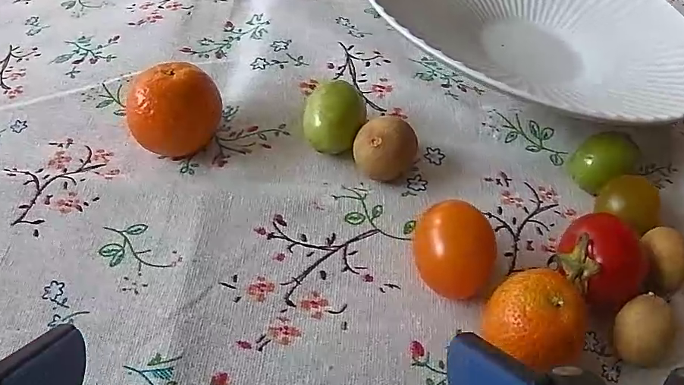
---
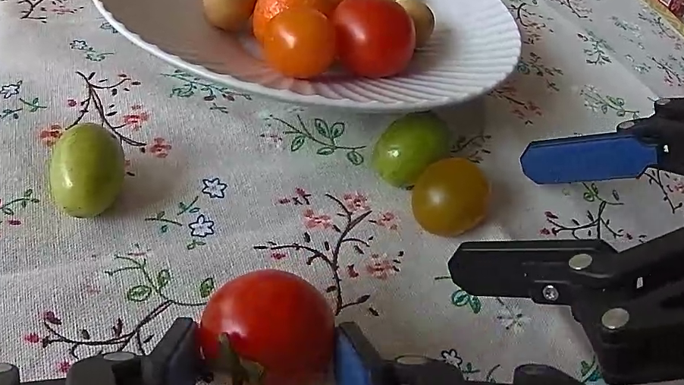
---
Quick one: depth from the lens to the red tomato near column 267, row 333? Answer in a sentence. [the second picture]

The red tomato near column 267, row 333 sits about 5 inches away.

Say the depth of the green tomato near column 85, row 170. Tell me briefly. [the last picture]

Around 7 inches.

